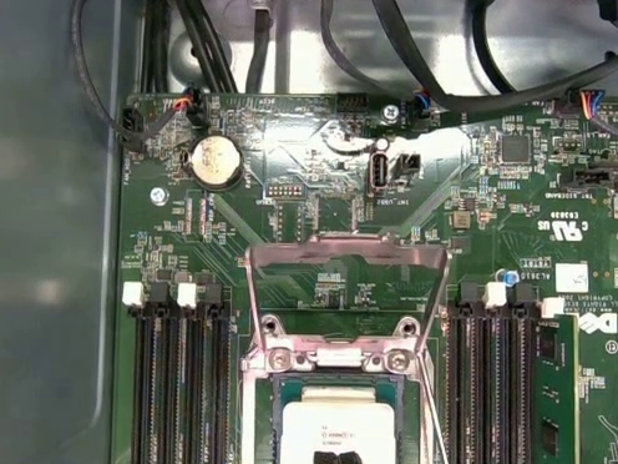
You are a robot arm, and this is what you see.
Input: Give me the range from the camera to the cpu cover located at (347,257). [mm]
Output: 200 millimetres
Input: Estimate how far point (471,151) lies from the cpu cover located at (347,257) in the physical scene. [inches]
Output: 2.7 inches
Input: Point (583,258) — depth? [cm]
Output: 19.8 centimetres
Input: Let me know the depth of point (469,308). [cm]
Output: 18.3 centimetres
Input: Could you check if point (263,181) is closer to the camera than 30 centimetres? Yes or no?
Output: Yes
